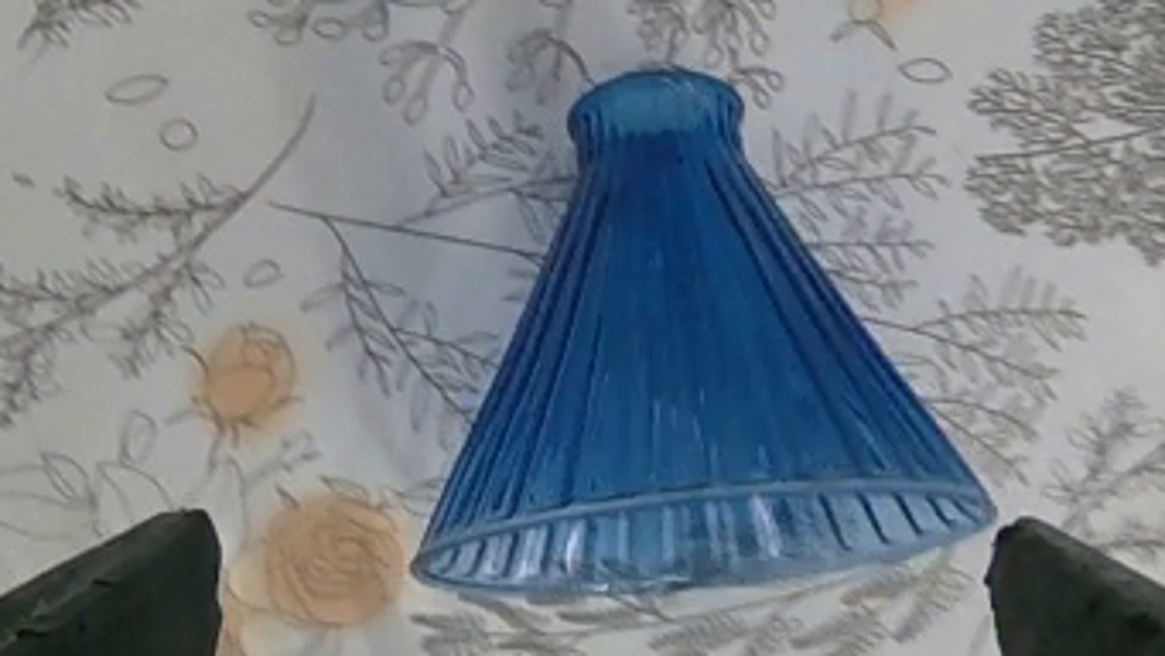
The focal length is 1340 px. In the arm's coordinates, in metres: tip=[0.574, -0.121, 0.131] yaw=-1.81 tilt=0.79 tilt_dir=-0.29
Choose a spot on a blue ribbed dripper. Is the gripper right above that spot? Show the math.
Blue ribbed dripper: at (695, 421)
Going straight down, the gripper lands at: (585, 488)
Error right in the image: about 0.015 m
Error up in the image: about 0.009 m
Image right, in the arm's axes = (cos(yaw), sin(yaw)) = (cos(-1.81), sin(-1.81)) = (-0.237, -0.972)
Image up, in the arm's axes = (-sin(yaw), cos(yaw)) = (0.972, -0.237)
Move = error right * image right + error up * image up = 0.015 * (-0.237, -0.972) + 0.009 * (0.972, -0.237) = (0.005, -0.017) m
New position = tip + move = (0.574, -0.121) + (0.005, -0.017) = (0.579, -0.138) m
Length of the move = sqrt(0.005^2 + (-0.017)^2) = 0.018 m
Lined up (within 0.02 m)? 0.018 < 0.02, so yes
